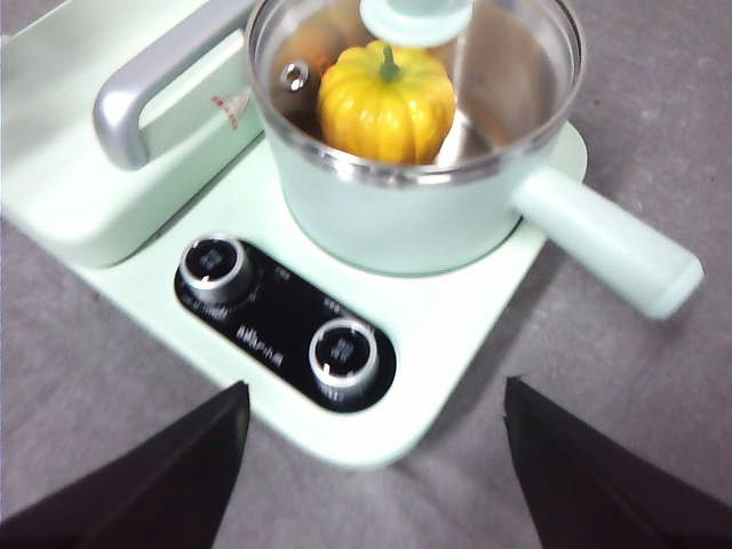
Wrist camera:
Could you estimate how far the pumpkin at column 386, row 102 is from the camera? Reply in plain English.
Looks like 28 centimetres.

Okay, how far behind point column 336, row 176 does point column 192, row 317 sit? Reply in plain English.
About 5 centimetres further away.

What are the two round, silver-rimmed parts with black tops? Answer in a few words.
Control knobs

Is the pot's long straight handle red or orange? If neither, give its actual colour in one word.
Green

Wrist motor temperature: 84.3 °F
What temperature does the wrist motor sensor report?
The wrist motor sensor reports 84.3 °F.

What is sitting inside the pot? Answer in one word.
Pumpkin

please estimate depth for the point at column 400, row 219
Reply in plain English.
24 centimetres from the camera.

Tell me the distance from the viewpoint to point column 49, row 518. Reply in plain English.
7 centimetres.

